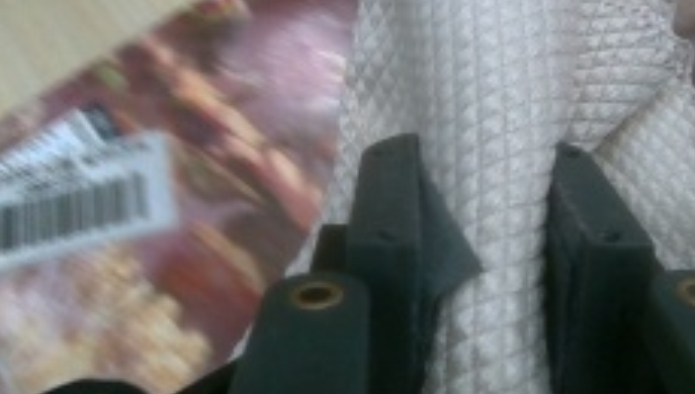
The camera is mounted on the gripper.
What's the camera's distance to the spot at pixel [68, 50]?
The depth is 146 mm.

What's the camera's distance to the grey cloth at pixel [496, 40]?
The depth is 80 mm.

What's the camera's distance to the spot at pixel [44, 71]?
The depth is 144 mm.

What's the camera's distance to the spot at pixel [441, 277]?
The depth is 74 mm.

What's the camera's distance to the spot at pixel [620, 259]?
The depth is 65 mm.

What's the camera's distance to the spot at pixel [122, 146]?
The depth is 126 mm.

